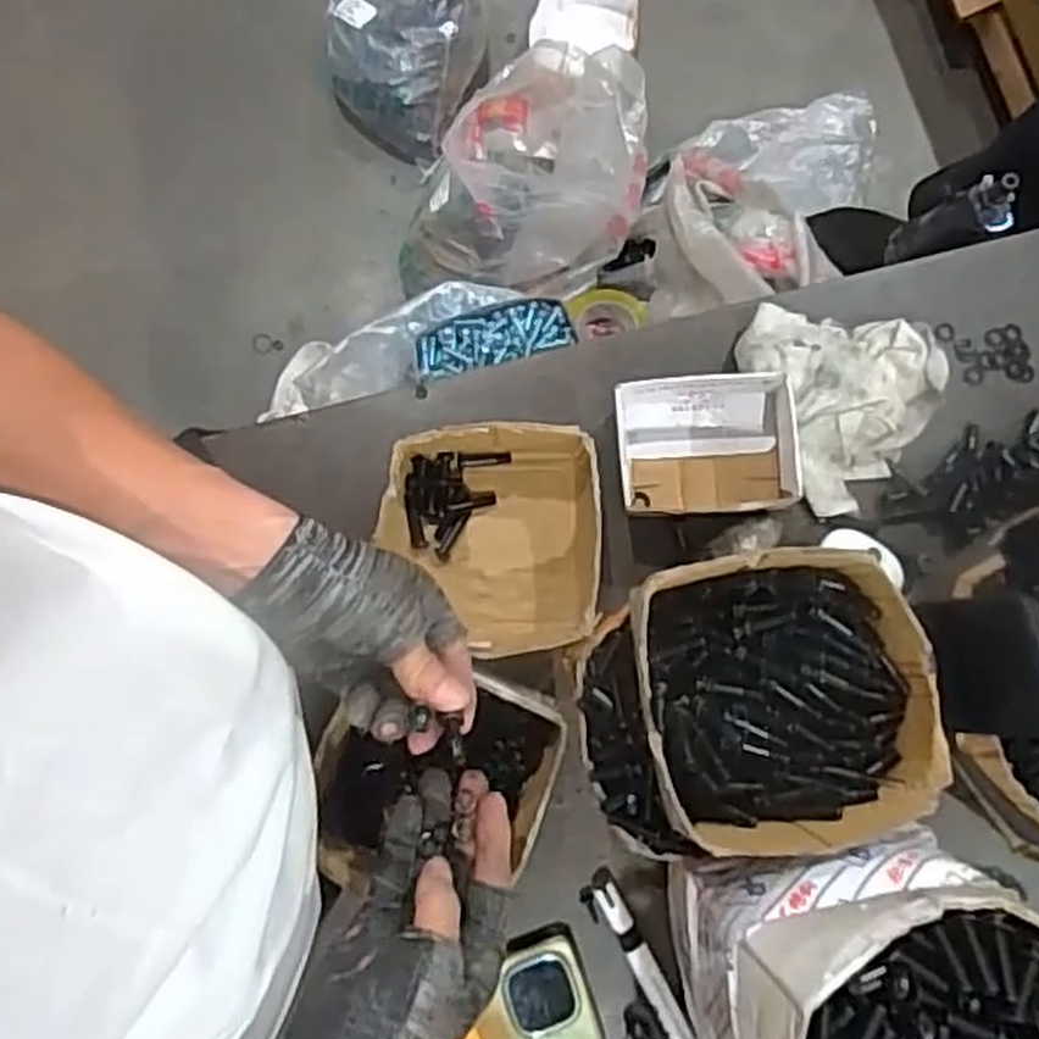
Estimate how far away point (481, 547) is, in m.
0.599
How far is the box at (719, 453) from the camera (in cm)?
65.0
